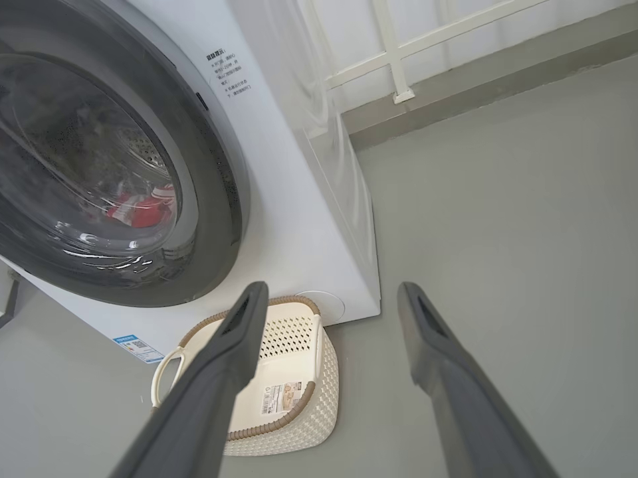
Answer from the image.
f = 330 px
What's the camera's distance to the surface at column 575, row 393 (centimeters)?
Roughly 40.2 cm.
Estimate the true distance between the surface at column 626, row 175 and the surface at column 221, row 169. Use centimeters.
Roughly 75.2 cm.
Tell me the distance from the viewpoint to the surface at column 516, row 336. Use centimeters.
Roughly 48.5 cm.
